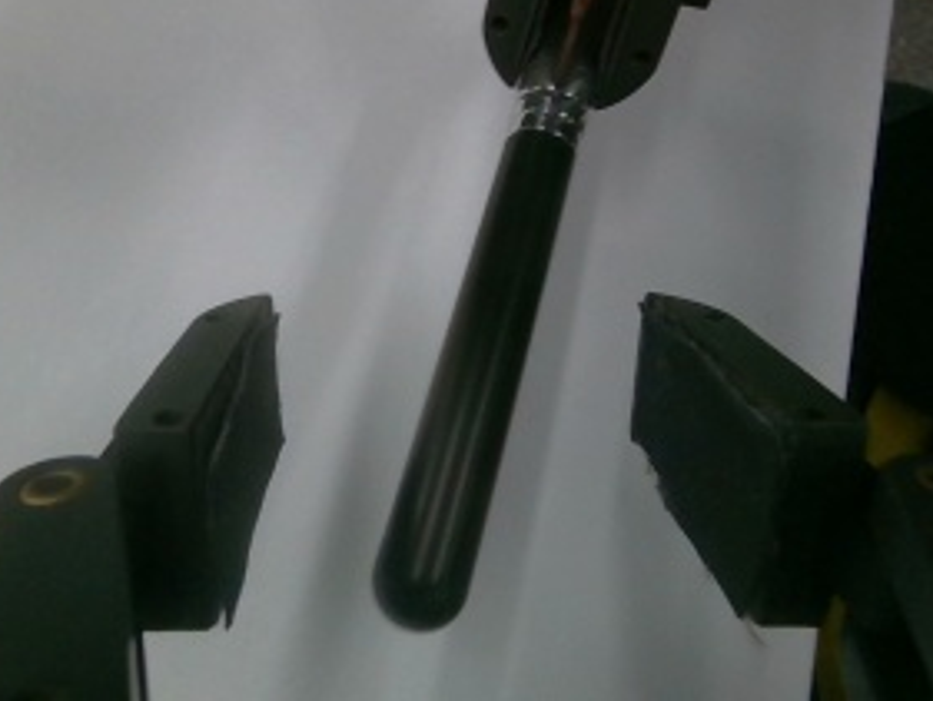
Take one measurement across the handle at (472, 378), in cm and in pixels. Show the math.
Physical size ~ 1.1 cm
Edges: (436, 369), (516, 389)
Size in the image = sqrt((516 - 436)**2 + (389 - 369)**2) = 82 px
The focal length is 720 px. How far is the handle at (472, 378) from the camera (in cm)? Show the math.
Distance = focal length * physical size / size in the image = 720 * 1.1 / 82 = 9.7 cm
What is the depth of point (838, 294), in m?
0.172
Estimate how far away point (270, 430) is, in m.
0.096
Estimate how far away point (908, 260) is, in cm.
25.4
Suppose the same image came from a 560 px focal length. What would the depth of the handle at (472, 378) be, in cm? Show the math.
Distance = focal length * physical size / size in the image = 560 * 1.1 / 82 = 7.5 cm
